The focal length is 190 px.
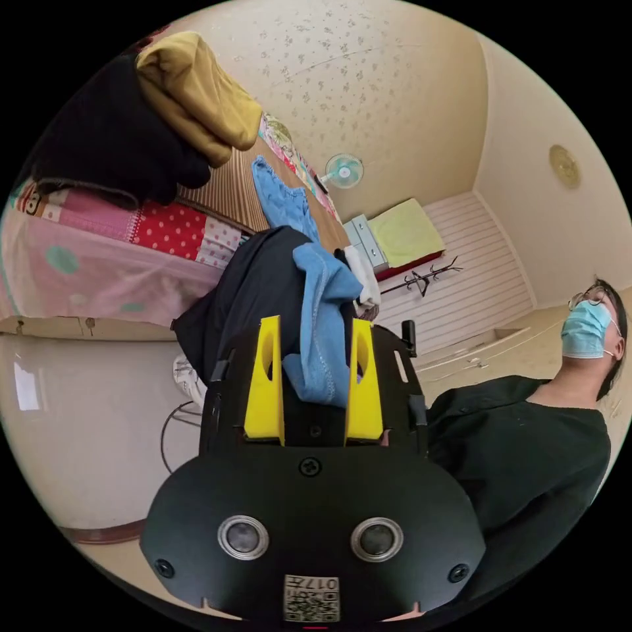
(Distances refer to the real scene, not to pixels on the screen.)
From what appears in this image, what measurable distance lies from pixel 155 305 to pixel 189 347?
0.494 ft

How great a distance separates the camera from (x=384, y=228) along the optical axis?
3049 millimetres

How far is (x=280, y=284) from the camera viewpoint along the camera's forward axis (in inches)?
12.22

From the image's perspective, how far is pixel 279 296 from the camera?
30.3 cm

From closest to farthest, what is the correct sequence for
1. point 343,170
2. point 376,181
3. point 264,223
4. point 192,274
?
point 192,274
point 264,223
point 343,170
point 376,181

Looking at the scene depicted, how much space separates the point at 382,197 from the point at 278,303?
345.9 cm

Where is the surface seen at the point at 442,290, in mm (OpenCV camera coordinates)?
(2237, -605, 2981)

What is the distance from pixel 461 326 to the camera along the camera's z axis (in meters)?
2.86

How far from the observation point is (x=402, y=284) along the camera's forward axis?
10.547 feet

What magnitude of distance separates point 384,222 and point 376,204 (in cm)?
37.3

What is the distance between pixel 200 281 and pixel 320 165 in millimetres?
2399

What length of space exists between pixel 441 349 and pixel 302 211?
3.37 meters

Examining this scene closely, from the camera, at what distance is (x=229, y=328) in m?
0.31

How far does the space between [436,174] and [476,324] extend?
277.5cm

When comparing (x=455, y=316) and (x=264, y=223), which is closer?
(x=264, y=223)

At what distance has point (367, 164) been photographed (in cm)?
198.3

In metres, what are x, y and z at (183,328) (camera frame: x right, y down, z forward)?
(-0.378, 0.013, 0.431)

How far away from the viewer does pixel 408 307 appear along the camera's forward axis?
3.24 metres

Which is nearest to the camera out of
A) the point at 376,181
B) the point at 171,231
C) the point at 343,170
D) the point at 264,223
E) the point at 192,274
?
the point at 171,231

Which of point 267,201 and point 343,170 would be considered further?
point 343,170

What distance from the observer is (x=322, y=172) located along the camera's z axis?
1.94 meters

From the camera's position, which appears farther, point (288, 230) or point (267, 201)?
point (267, 201)

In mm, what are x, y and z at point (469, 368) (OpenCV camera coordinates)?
(1473, 442, 1464)
